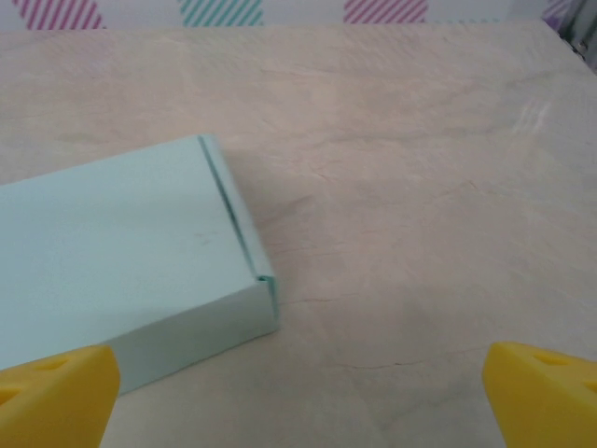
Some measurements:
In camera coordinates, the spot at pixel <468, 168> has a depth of 237 millimeters.
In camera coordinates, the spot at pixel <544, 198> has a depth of 218 millimeters.
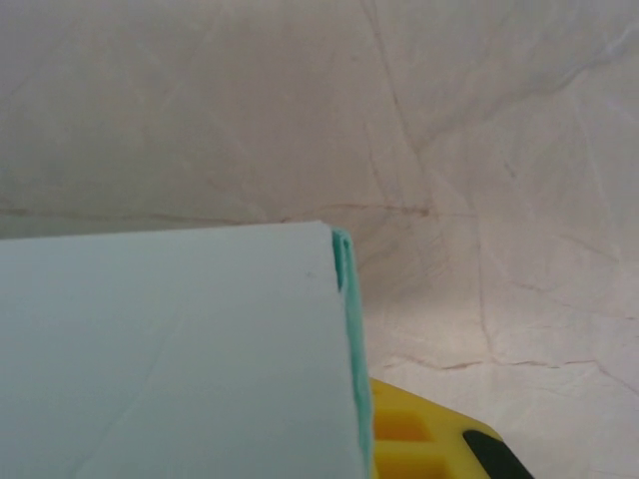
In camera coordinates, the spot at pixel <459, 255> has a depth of 106 millimeters.
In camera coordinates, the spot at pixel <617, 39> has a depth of 88 millimeters.
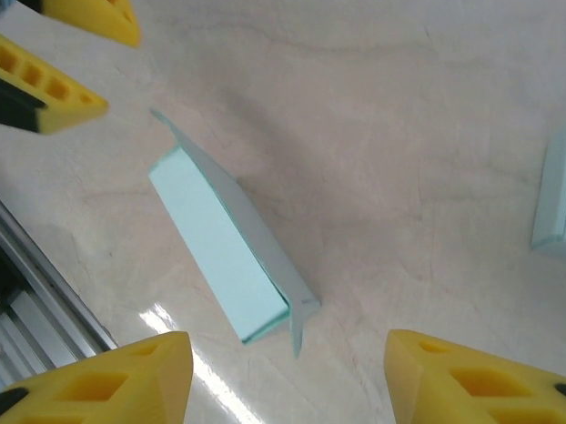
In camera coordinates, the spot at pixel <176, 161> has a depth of 267 millimeters.
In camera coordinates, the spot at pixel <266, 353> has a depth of 319 millimeters.
